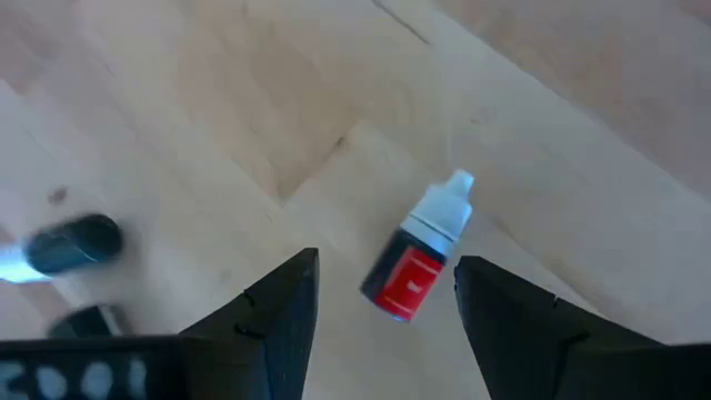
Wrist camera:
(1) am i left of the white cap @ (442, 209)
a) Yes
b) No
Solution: a)
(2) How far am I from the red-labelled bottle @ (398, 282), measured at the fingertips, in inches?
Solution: 0.3 in
